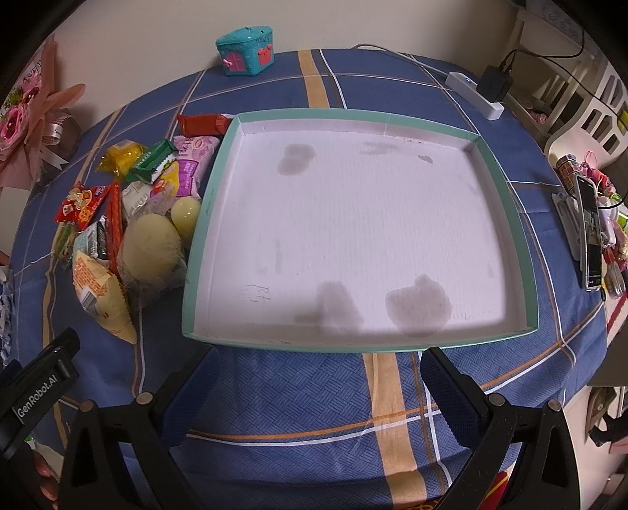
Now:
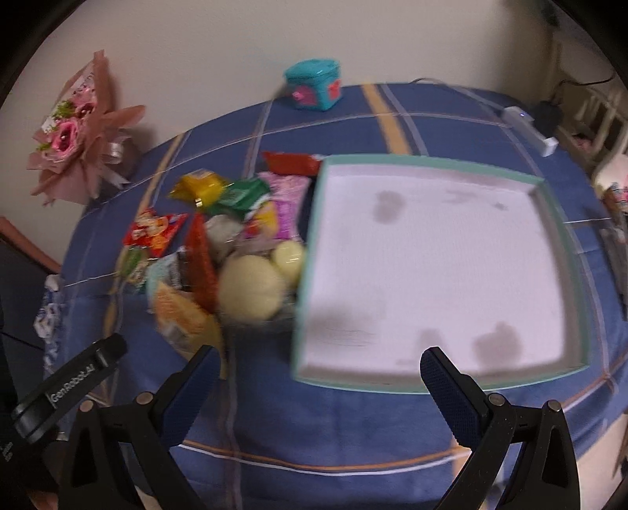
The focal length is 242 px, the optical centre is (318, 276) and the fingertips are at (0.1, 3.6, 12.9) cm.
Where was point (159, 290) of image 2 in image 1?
[77, 259]
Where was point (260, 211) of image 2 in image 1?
[165, 171]
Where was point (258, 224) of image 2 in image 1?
[162, 184]
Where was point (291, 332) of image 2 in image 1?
[183, 289]
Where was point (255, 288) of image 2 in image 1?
[148, 244]
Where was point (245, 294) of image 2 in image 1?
[139, 252]
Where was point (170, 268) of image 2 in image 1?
[90, 238]
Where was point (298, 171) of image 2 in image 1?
[209, 131]
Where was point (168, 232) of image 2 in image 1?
[93, 204]
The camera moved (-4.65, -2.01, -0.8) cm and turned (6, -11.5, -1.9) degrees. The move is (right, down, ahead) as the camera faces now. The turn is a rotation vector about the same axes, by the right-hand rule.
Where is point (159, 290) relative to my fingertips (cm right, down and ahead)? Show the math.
Match in image 1: (77, 259)
Lens distortion: too large to triangulate
Depth ≈ 20.1 cm
Right of the camera ≈ -15.6 cm
Down from the camera ≈ 1.4 cm
From the fingertips = (right, down, depth) - fingertips = (-15.6, 1.4, 20.1) - (0.1, 3.6, 12.9) = (-15.7, -2.2, 7.2) cm
Would closing now pinch that exact spot? no
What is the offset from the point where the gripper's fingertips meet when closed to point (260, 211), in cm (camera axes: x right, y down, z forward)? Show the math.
Match in image 1: (165, 171)
Lens distortion: too large to triangulate
Depth ≈ 22.4 cm
Right of the camera ≈ -5.5 cm
Down from the camera ≈ -6.3 cm
From the fingertips = (right, down, depth) - fingertips = (-5.5, -6.3, 22.4) - (0.1, 3.6, 12.9) = (-5.6, -9.9, 9.5) cm
Would closing now pinch that exact spot? no
